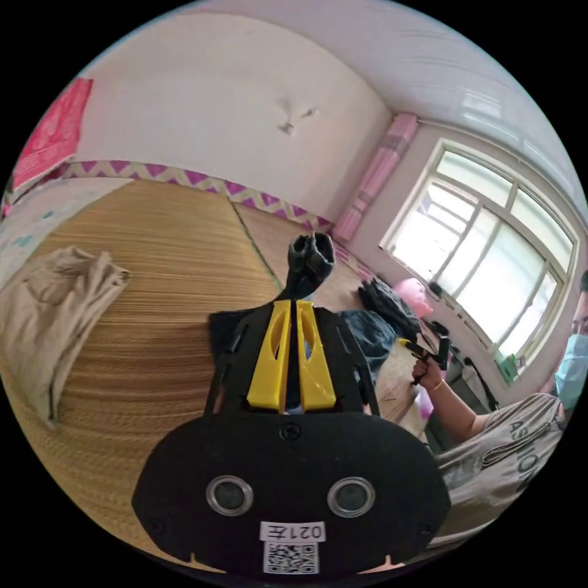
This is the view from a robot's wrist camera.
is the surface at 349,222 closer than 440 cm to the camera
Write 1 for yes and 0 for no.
1
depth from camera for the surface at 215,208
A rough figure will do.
~97 cm
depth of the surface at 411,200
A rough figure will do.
~145 cm
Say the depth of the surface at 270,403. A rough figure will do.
~6 cm
